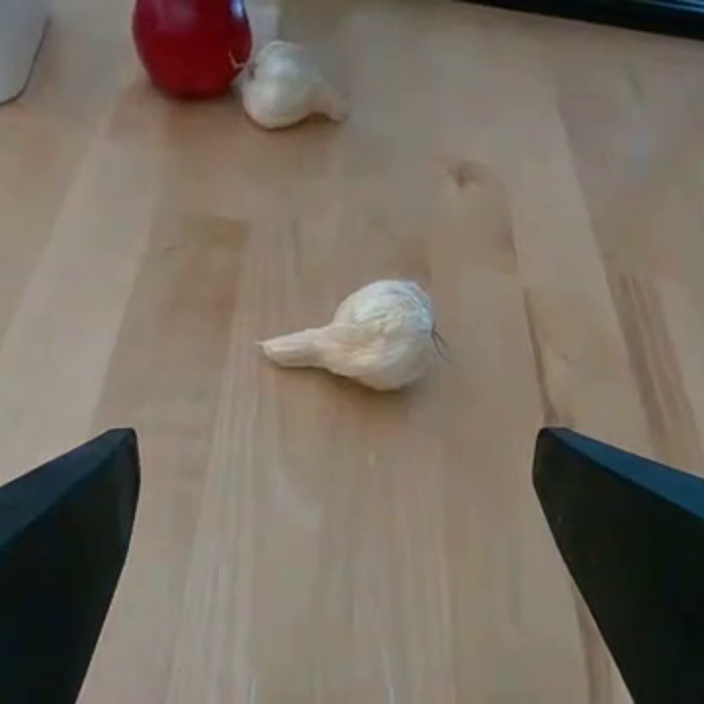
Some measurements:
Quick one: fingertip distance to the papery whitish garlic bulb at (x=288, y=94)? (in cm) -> 29.4 cm
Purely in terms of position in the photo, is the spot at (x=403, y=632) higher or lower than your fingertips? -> Lower
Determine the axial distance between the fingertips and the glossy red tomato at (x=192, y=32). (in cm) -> 29.2 cm
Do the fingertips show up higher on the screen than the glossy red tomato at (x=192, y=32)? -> No
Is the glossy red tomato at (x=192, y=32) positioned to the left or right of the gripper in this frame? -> Left
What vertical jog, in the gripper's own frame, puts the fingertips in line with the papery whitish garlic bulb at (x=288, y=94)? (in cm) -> 7.3 cm up
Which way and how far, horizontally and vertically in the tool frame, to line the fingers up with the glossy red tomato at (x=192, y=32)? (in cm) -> 5.9 cm left, then 10.6 cm up
